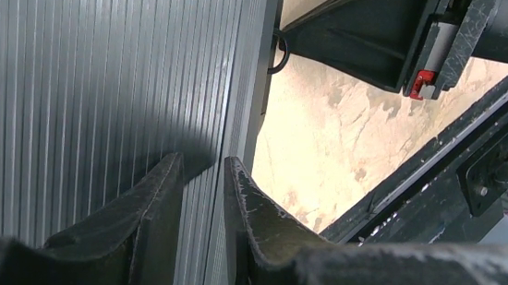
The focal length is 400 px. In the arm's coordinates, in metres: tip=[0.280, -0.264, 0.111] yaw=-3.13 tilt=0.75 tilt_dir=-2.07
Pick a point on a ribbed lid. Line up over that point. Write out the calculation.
Ribbed lid: at (10, 12)
Going straight down, the gripper lands at: (195, 156)
Offset right in the picture ≈ -0.059 m
Offset up in the picture ≈ 0.054 m
Picture right, in the arm's axes = (cos(yaw), sin(yaw)) = (cos(-3.13), sin(-3.13)) = (-1.000, -0.012)
Picture up, in the arm's axes = (-sin(yaw), cos(yaw)) = (0.012, -1.000)
Move = offset right * picture right + offset up * picture up = -0.059 * (-1.000, -0.012) + 0.054 * (0.012, -1.000) = (0.060, -0.053) m
New position = tip + move = (0.280, -0.264) + (0.060, -0.053) = (0.340, -0.317) m
Length of the move = sqrt(0.060^2 + (-0.053)^2) = 0.080 m
Lined up already (within 0.02 m)? 0.080 >= 0.02, so no
